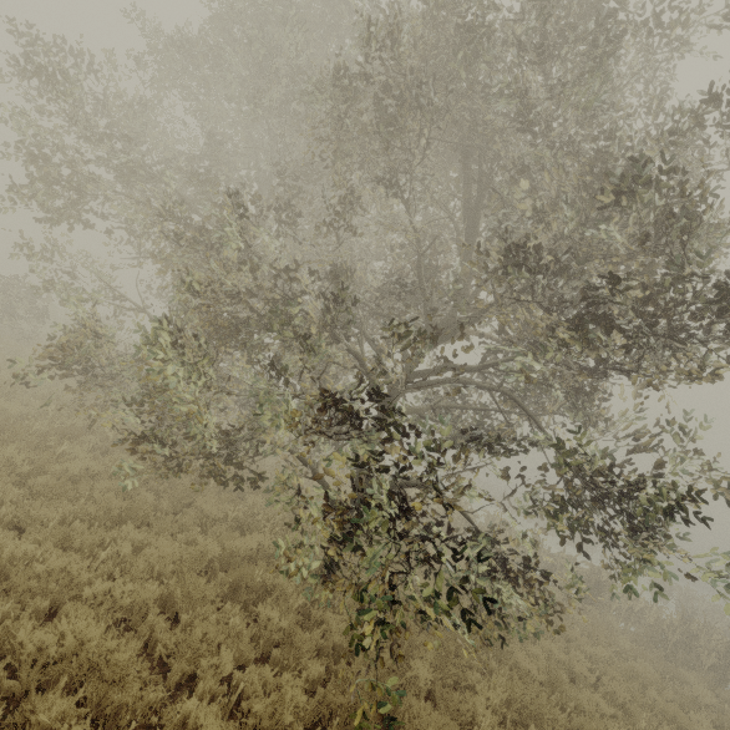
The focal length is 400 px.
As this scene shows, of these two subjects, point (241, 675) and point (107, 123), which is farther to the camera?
point (107, 123)

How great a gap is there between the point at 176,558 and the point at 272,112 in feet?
34.1

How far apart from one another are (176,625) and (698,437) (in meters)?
7.81

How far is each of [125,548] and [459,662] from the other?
5944 mm

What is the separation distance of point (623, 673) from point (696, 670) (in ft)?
22.6

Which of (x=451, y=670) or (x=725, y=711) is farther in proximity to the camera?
(x=725, y=711)

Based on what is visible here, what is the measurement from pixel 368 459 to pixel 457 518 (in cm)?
1584

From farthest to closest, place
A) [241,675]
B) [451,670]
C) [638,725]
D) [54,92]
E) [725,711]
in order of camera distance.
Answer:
1. [725,711]
2. [54,92]
3. [638,725]
4. [451,670]
5. [241,675]

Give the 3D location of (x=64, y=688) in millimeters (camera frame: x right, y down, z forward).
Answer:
(-3003, 3241, 4087)

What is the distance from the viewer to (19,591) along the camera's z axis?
4701mm

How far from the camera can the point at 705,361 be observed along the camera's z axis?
160 inches

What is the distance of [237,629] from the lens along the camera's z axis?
223 inches

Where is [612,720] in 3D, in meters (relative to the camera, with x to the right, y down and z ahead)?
(4.78, 6.85, 7.53)

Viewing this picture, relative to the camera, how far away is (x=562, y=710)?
744cm

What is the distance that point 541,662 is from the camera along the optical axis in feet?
27.0

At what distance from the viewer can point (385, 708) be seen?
3.80m

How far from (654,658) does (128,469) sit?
1616 centimetres

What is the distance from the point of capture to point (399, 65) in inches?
259

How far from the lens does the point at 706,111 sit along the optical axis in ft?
14.7

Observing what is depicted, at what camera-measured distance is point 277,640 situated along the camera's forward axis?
5935 millimetres

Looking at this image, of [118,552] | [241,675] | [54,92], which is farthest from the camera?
[54,92]

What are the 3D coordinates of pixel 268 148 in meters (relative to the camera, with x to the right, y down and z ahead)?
(-3.12, -7.07, 13.15)

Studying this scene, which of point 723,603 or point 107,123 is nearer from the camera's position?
point 107,123
